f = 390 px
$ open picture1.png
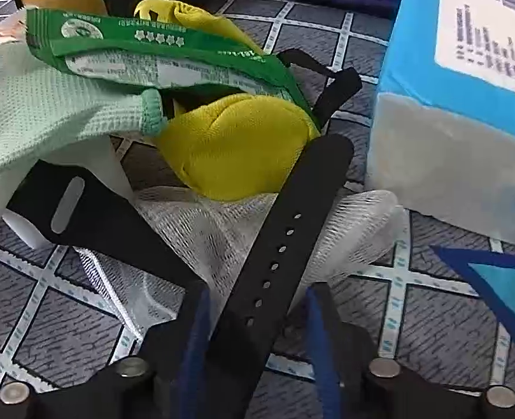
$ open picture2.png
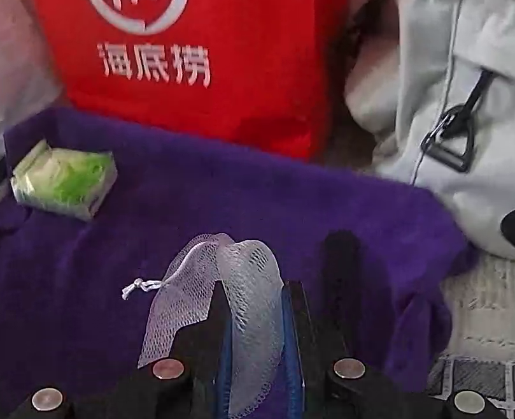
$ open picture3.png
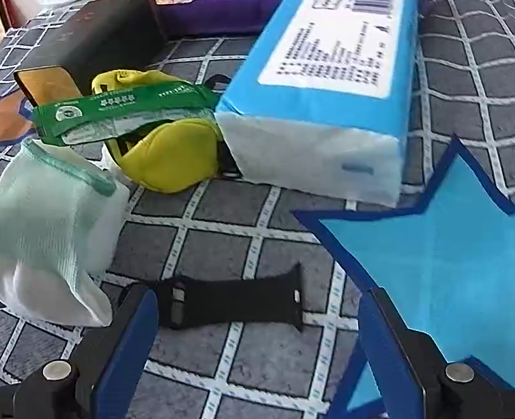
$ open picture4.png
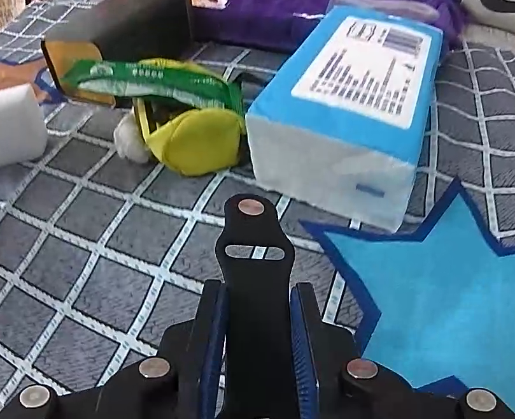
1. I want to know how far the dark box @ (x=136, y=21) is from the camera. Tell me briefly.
It's about 274 mm away.
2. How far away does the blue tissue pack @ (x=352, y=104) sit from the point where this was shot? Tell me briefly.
189 mm from the camera.
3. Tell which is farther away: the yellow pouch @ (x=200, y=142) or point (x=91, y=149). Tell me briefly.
Point (x=91, y=149), I'd say.
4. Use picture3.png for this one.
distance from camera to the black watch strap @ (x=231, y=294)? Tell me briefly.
184 mm or so.
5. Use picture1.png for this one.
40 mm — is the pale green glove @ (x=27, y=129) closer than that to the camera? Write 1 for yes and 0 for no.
0
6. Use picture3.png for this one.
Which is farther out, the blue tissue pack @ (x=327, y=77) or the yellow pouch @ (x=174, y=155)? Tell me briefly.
The more distant is the yellow pouch.
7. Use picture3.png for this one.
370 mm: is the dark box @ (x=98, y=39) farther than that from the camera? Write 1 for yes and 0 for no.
0
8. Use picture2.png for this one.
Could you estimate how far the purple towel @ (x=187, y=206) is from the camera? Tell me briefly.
Approximately 274 mm.
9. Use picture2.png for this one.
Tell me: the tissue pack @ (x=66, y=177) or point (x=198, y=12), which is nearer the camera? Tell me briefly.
Point (x=198, y=12) is the nearer one.
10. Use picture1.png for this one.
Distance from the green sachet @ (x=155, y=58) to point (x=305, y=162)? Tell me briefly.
roughly 64 mm
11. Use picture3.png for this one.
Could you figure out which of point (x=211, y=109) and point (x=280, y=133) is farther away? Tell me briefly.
point (x=211, y=109)
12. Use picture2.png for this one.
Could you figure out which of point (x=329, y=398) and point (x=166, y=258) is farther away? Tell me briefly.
Point (x=166, y=258), by depth.
